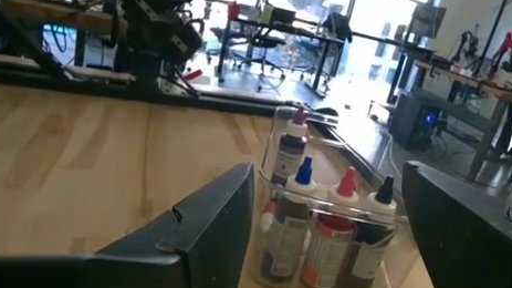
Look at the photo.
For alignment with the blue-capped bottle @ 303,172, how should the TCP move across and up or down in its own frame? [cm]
left by 1.0cm / down by 9.7cm
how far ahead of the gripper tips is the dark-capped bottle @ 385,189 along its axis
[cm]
~18.4cm
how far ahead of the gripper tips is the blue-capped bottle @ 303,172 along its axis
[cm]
~18.6cm
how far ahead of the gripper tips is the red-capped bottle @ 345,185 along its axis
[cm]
~18.1cm
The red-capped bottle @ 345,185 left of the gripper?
no
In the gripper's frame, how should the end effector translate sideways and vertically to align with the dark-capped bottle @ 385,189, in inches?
right by 2.5in / down by 4.5in
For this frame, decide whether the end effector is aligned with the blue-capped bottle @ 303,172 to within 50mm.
no
